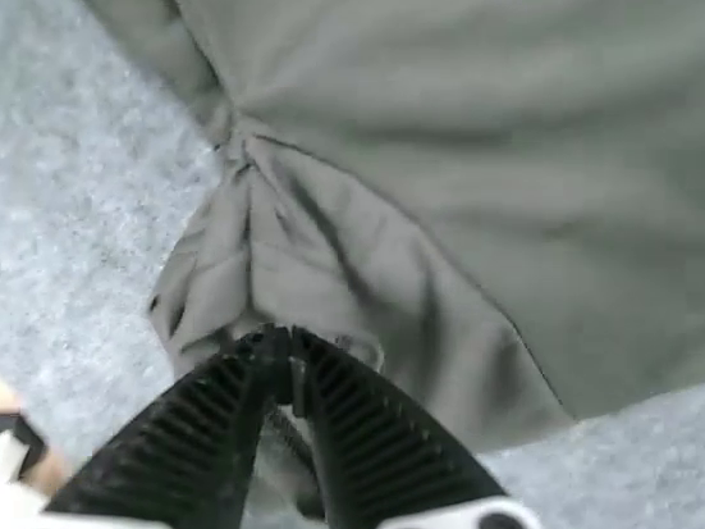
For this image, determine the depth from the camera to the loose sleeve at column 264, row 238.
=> 16.4cm.
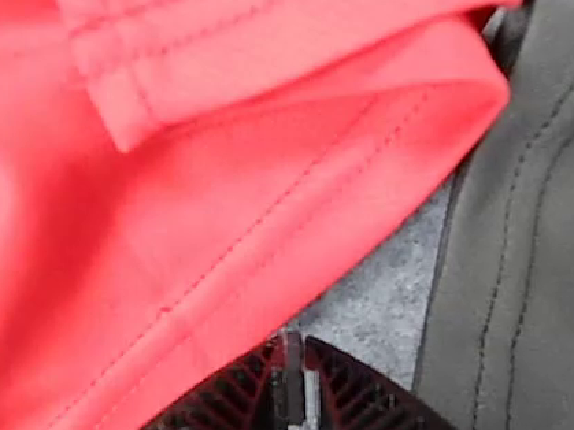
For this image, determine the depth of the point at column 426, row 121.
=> 10.4cm.
